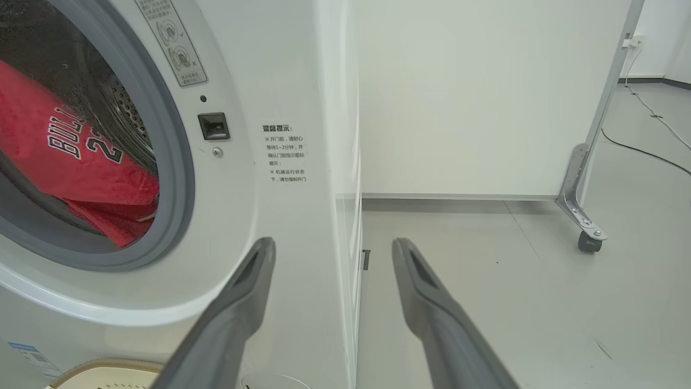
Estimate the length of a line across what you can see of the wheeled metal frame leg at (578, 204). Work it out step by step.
Actual span ≈ 22.6 cm
Endpoints: (570, 158), (587, 251)
Span in pixels = √((587 − 570)² + (251 − 158)²) = 95 px
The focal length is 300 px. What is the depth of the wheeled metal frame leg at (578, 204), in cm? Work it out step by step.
Depth = focal length × actual span / span in pixels = 300 × 22.6 / 95 = 71.4 cm
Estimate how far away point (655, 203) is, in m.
0.819
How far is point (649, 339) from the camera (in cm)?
49.3
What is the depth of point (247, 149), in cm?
22.4
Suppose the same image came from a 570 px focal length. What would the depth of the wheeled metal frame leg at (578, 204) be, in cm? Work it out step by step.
Depth = focal length × actual span / span in pixels = 570 × 22.6 / 95 = 135.6 cm
